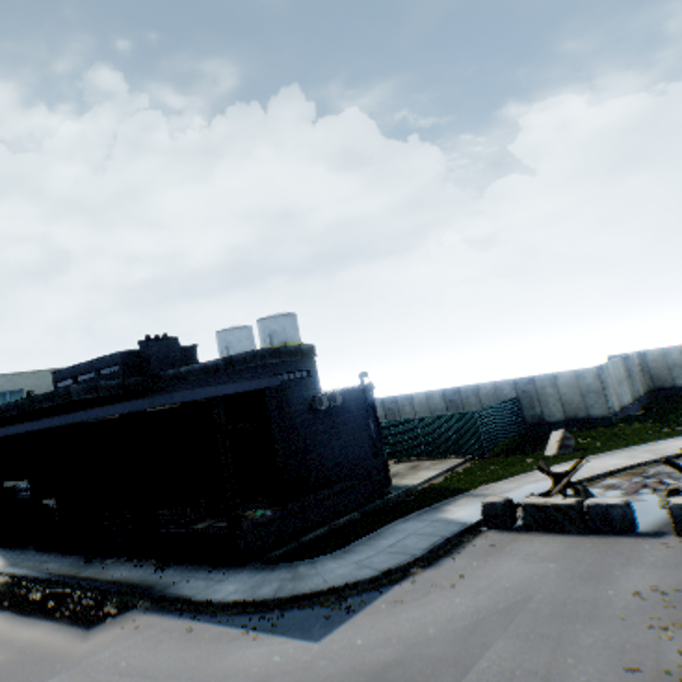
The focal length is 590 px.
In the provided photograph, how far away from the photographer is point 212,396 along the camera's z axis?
817 inches

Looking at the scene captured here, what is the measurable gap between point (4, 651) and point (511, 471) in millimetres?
21304

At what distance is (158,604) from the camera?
60.2 ft

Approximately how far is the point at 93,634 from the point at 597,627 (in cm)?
1249

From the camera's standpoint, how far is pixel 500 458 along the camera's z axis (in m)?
33.3

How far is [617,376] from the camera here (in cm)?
4117

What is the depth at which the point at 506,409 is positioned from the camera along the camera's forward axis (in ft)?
125

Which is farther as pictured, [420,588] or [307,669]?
[420,588]

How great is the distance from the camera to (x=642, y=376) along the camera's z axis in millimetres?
46703

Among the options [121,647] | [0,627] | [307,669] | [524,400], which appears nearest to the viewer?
[307,669]

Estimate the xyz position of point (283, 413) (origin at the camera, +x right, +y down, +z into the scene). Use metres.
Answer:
(-2.58, 2.93, 24.93)

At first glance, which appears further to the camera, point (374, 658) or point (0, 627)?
point (0, 627)

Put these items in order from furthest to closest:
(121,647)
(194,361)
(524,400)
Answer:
(524,400) > (194,361) > (121,647)

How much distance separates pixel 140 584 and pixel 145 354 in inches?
489

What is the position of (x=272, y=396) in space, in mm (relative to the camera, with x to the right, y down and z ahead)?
(-3005, 2230, 24571)

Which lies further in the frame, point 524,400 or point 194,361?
point 524,400

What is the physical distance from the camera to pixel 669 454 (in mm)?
27402

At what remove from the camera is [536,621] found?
13.9 m

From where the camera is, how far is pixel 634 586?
49.5 ft

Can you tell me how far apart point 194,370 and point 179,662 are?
46.0ft

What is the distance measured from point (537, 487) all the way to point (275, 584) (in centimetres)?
1177

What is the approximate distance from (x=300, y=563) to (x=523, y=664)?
8.82m

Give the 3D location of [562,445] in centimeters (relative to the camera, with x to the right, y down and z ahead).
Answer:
(1051, 494, 3207)
